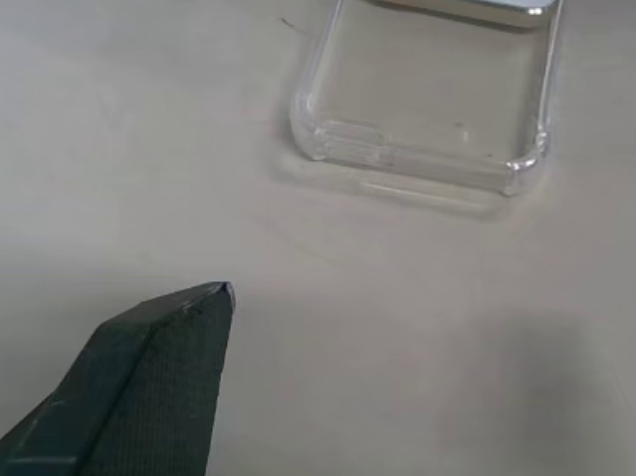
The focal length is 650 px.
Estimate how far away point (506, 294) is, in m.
0.133
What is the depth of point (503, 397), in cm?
12.2
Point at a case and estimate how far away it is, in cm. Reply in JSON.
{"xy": [430, 98], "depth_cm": 15.6}
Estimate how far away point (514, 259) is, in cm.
13.7
